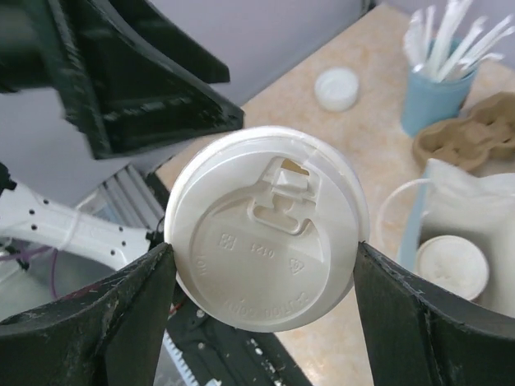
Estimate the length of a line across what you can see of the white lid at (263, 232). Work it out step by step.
Physical span ≈ 8.4 cm
Endpoints: (232, 324), (298, 131)
Apparent span = sqrt((298 - 232)^2 + (324 - 131)^2) = 204 px
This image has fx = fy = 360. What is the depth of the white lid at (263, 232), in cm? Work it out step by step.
Depth = focal length * physical span / apparent span = 360 * 8.4 / 204 = 14.8 cm
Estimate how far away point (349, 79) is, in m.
0.748
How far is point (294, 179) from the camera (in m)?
0.137
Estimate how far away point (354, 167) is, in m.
0.699
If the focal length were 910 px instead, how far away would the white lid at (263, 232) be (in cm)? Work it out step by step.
Depth = focal length * physical span / apparent span = 910 * 8.4 / 204 = 37.5 cm
